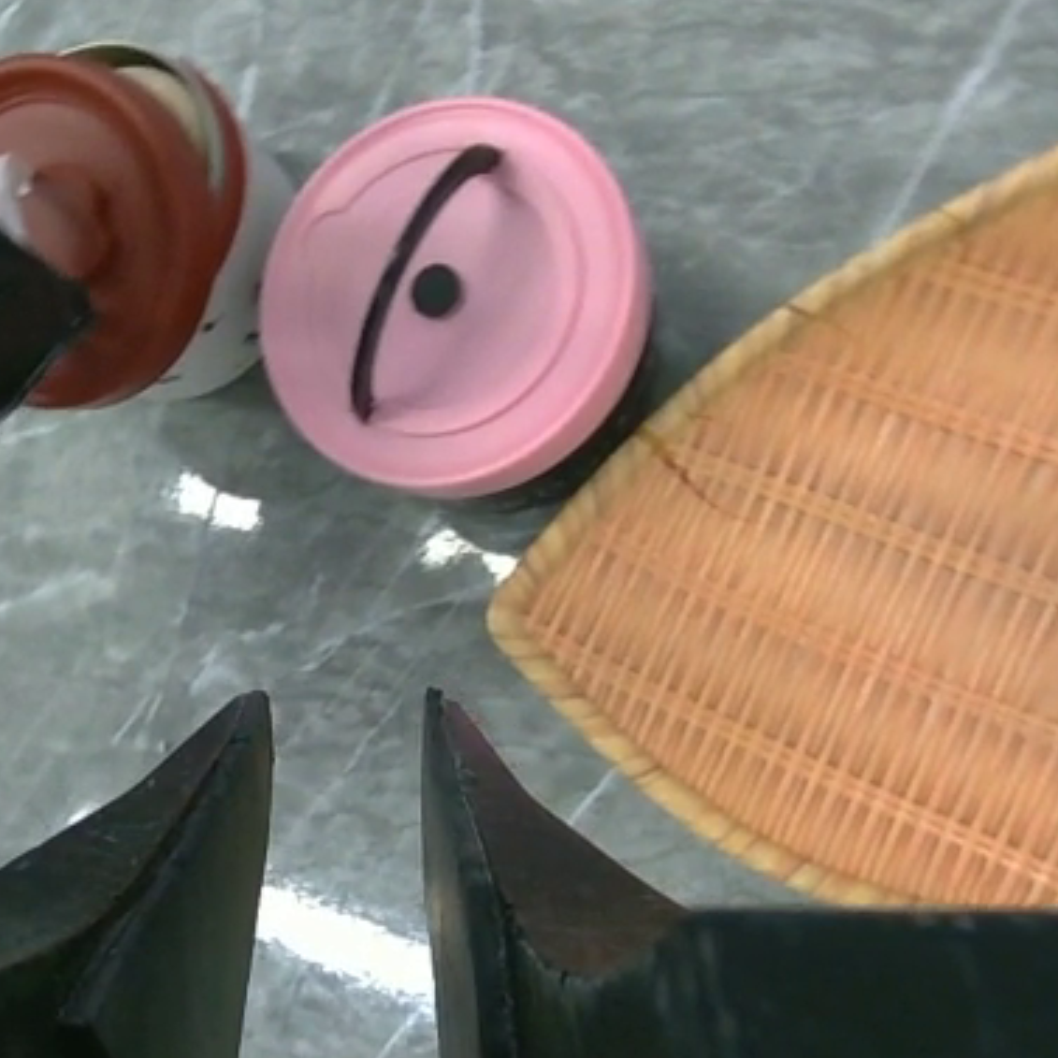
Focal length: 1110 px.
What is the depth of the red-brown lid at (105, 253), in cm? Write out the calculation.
Physical size ~ 11.1 cm
Edges: (24, 53), (157, 378)
Apparent size = sqrt((157 - 24)**2 + (378 - 53)**2) = 351 px
Depth = focal length * physical size / apparent size = 1110 * 11.1 / 351 = 35.1 cm
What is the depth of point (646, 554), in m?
0.360
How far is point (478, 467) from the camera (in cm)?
32.6
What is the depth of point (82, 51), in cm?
38.5
